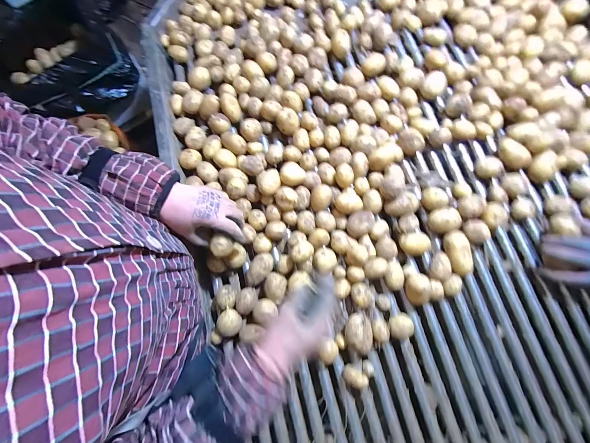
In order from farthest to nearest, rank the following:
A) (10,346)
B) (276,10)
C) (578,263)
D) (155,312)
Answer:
(276,10) → (578,263) → (155,312) → (10,346)

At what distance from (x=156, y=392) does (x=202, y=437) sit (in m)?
0.09

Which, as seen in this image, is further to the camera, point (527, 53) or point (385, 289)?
point (527, 53)

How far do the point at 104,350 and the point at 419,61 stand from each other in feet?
2.49

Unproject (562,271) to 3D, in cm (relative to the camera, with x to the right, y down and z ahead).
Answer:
(45.2, 8.5, 43.0)

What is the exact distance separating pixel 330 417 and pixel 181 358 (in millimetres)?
265

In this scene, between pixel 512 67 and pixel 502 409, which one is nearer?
pixel 502 409

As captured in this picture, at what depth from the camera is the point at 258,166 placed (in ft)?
1.62

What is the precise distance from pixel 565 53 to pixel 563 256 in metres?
0.44

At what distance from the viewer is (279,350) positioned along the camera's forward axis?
31.1 centimetres

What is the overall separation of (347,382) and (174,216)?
388 mm

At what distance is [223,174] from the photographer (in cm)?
50.1

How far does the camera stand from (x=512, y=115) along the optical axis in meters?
0.51

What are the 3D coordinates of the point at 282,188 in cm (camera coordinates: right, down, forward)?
(-2.3, -6.1, 47.6)

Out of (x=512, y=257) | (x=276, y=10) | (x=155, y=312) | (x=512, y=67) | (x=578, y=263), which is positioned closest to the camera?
(x=155, y=312)

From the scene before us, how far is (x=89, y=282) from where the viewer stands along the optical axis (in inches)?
7.11

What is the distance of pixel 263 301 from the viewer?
1.467ft

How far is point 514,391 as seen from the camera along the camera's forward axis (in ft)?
1.42

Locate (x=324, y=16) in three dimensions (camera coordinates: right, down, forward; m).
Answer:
(0.070, -0.494, 0.612)

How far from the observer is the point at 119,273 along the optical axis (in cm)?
20.8

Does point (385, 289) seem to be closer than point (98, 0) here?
Yes

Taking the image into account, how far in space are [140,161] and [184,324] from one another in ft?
0.75

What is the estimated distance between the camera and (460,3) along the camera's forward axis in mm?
580
